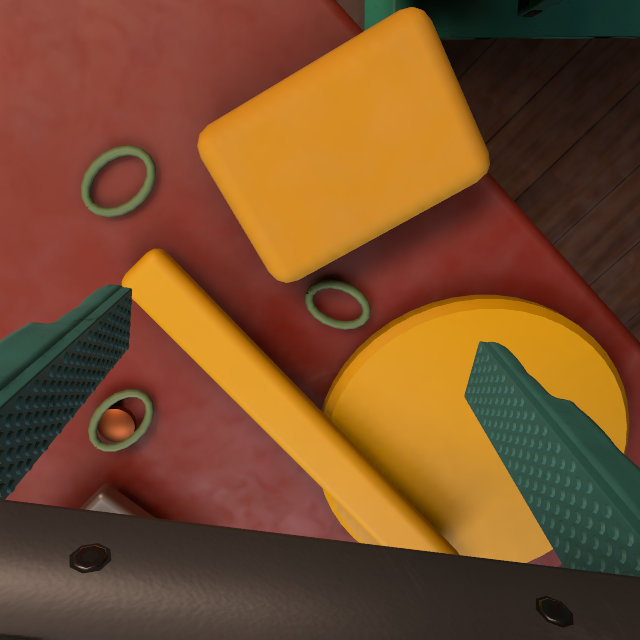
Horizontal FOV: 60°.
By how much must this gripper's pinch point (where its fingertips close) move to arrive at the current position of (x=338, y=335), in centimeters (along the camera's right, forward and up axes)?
(2.3, 31.1, -0.5)

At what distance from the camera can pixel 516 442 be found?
0.541ft

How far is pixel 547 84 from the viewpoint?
1.161 metres

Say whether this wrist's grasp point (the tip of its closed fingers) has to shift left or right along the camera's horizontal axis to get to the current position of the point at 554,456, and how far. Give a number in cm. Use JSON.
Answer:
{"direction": "right", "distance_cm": 6.6}

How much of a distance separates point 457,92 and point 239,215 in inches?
7.39

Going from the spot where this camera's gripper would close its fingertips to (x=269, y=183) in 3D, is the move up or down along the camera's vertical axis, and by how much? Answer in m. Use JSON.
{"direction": "up", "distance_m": 0.113}

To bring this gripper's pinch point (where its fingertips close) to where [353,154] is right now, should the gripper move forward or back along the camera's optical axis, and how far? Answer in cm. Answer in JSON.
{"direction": "forward", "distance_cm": 20.9}

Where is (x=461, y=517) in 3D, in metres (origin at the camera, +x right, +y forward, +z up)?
(0.144, 0.562, -0.201)

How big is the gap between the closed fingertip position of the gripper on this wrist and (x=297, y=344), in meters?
0.313

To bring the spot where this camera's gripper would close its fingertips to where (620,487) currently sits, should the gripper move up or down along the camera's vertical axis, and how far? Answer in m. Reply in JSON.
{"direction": "down", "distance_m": 0.028}

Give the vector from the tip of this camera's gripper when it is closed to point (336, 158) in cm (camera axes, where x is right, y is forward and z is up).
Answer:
(1.8, 20.9, 13.1)

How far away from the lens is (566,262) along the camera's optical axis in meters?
0.511

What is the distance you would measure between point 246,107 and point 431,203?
0.522 feet

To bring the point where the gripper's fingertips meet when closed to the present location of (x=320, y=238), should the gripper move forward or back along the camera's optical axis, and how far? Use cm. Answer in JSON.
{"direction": "forward", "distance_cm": 22.7}

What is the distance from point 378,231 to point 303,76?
128mm

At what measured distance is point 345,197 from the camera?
42.6 cm

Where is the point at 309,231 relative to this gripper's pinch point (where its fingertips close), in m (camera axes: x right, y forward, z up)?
(-0.003, 0.225, 0.078)

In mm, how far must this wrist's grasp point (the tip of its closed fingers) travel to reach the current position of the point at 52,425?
93

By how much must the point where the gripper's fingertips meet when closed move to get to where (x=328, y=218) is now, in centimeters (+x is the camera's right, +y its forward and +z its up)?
(1.2, 22.3, 8.8)

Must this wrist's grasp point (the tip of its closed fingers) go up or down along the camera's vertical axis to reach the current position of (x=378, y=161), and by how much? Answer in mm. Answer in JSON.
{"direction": "up", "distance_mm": 129}
